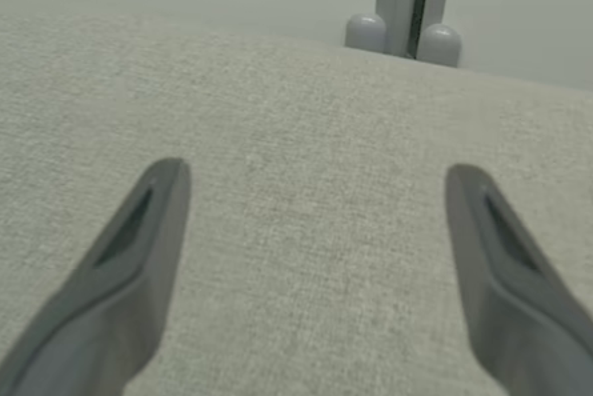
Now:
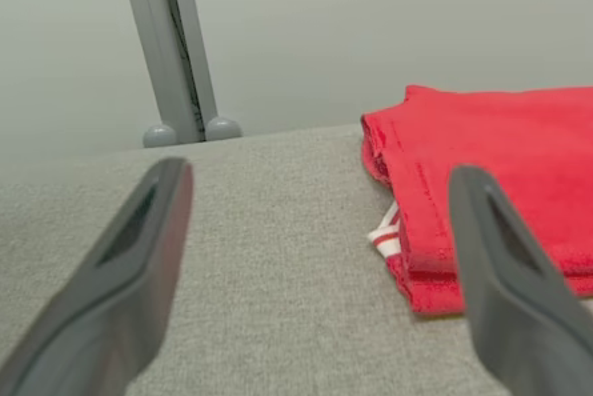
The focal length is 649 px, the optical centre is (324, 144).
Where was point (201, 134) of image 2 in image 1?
[414, 39]
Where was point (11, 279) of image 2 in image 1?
[251, 221]
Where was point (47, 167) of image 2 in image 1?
[283, 50]
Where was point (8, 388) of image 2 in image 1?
on the gripper
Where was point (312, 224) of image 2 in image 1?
out of view
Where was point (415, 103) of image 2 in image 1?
out of view
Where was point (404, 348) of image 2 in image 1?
out of view
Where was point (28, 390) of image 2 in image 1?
on the gripper
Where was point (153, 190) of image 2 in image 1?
on the gripper
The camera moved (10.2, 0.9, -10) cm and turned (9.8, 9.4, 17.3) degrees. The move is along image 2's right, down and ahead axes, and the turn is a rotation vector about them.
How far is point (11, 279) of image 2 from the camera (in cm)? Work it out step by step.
Same point in image 1: (251, 221)
Lens distortion: small
Corrected for the turn = (251, 221) rotated by (-9.8, -9.4, -17.3) degrees = (182, 376)
Parallax in x = 182 - 11 = 171 px
Pixels from centre = 182 - 324 = -142 px
Depth = (focal length × move right - pixels from centre × move ahead) / parallax = (649 × 10.2 - (-142) × (-10)) / 171 = (6619.8 - 1420) / 171 = 5199.8 / 171 = 30.4 cm
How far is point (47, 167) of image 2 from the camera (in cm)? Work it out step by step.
Same point in image 1: (283, 50)
Lens distortion: small
Corrected for the turn = (283, 50) rotated by (-9.8, -9.4, -17.3) degrees = (166, 192)
Parallax in x = 166 - 47 = 119 px
Pixels from centre = 166 - 324 = -158 px
Depth = (focal length × move right - pixels from centre × move ahead) / parallax = (649 × 10.2 - (-158) × (-10)) / 119 = (6619.8 - 1580) / 119 = 5039.8 / 119 = 42.4 cm
